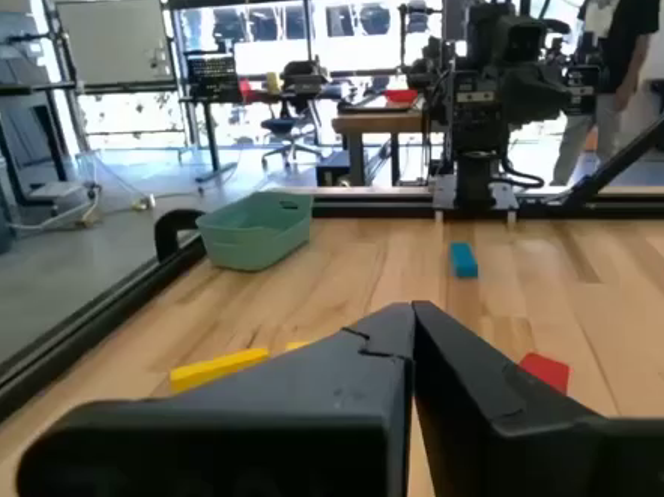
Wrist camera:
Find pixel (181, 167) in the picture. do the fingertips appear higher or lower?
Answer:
lower
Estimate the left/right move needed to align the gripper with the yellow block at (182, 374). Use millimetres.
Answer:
148 mm to the left
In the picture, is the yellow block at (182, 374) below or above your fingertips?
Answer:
below
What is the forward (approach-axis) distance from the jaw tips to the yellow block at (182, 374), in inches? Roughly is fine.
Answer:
8 in
